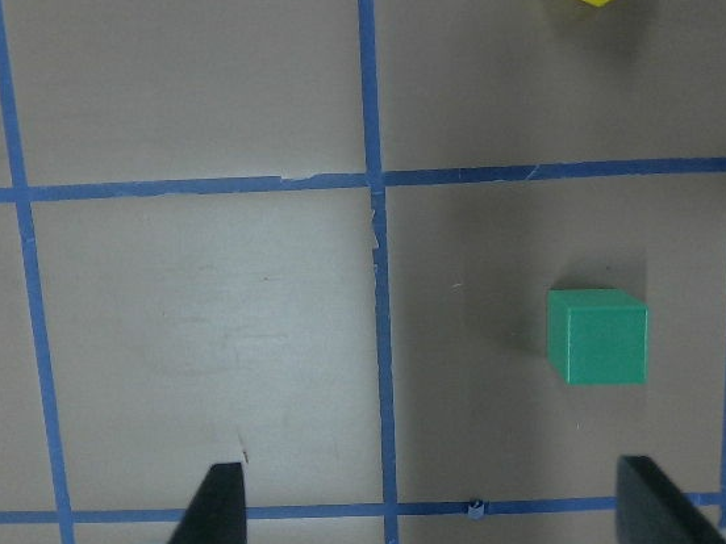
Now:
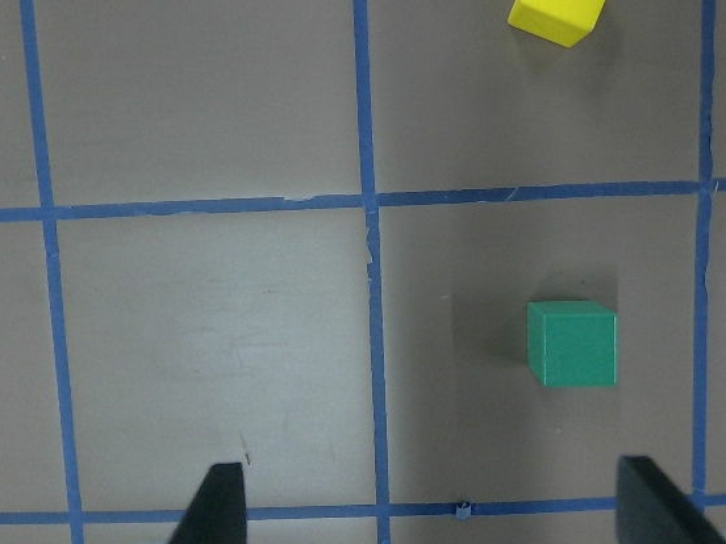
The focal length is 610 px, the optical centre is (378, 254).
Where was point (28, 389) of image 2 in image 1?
[8, 384]
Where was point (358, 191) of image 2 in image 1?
[362, 169]
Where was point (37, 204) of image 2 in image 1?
[9, 184]
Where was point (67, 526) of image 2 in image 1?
[56, 525]
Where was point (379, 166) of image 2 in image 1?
[386, 141]
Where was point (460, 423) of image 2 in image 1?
[473, 420]
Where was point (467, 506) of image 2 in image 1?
[480, 505]
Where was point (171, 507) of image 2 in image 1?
[165, 507]
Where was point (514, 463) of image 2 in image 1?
[531, 461]
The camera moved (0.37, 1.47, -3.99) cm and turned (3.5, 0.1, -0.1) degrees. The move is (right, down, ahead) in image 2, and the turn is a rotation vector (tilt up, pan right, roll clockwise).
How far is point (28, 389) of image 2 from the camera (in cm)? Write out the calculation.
Same point in image 1: (8, 384)
Lens distortion: small
Without the rotation = (8, 384) rotated by (-3.5, -0.1, 0.1) degrees = (1, 423)
Disparity in y = 423 - 389 = 34 px
Pixels from centre = 423 - 254 = 169 px
Depth = (focal length × move down - pixels from centre × move ahead) / disparity = (610 × 1.47 - 169 × (-3.99)) / 34 = (896.7 - (-674.31)) / 34 = 1571.01 / 34 = 46.2 cm
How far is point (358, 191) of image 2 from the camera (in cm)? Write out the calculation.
Same point in image 1: (362, 169)
Lens distortion: small
Without the rotation = (362, 169) rotated by (-3.5, -0.1, 0.1) degrees = (361, 207)
Disparity in y = 207 - 191 = 16 px
Pixels from centre = 207 - 254 = -47 px
Depth = (focal length × move down - pixels from centre × move ahead) / disparity = (610 × 1.47 - (-47) × (-3.99)) / 16 = (896.7 - 187.53) / 16 = 709.17 / 16 = 44.3 cm
